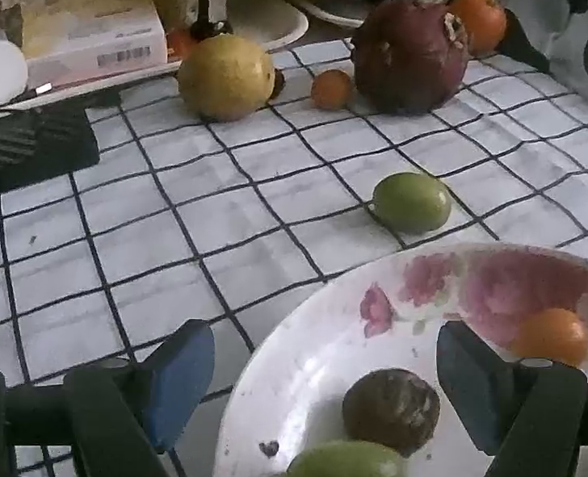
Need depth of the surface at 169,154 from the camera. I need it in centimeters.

34.6

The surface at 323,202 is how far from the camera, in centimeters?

31.3

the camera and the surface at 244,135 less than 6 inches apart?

no

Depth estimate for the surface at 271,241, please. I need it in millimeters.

289

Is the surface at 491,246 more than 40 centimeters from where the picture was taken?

no

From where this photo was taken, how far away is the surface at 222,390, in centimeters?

22.5

